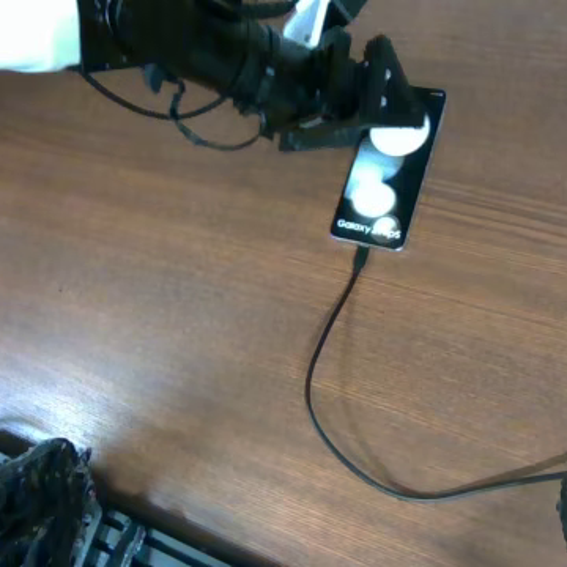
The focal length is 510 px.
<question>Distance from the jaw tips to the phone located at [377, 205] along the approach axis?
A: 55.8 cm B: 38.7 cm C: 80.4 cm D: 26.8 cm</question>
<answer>B</answer>
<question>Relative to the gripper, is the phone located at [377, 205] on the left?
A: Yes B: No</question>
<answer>B</answer>
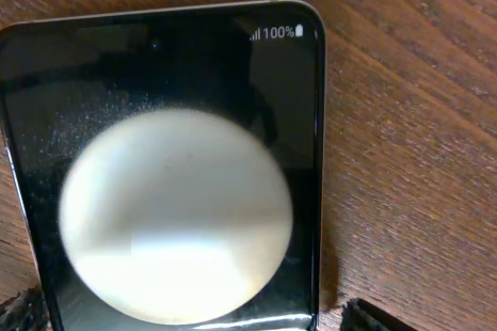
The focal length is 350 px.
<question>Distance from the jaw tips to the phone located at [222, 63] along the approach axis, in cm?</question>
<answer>0.9 cm</answer>
